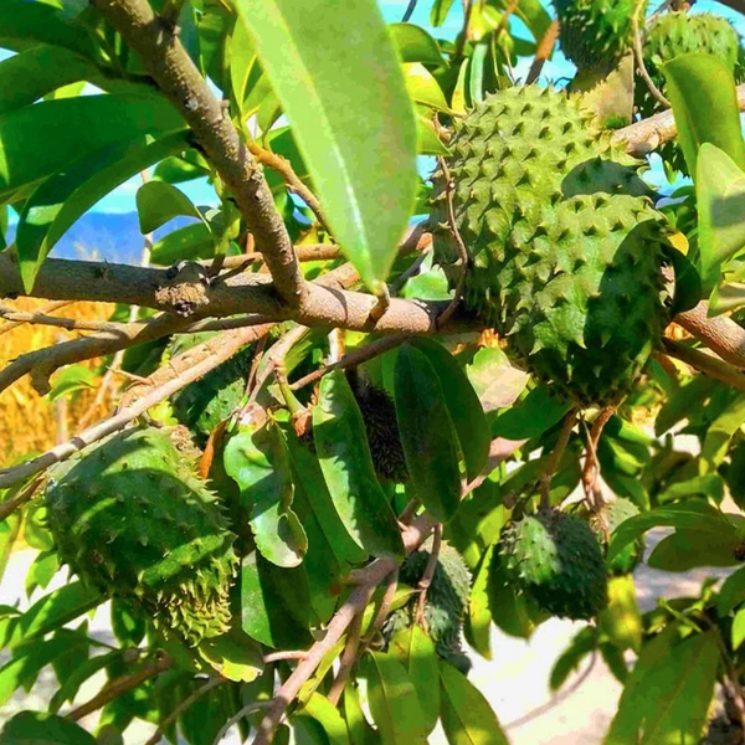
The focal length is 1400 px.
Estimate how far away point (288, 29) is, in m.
0.53
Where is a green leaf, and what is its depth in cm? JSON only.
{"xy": [353, 469], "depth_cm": 80.9}
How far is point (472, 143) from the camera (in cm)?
85.3
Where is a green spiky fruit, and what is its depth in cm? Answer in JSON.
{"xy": [554, 242], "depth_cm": 79.2}
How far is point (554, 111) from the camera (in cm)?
84.7
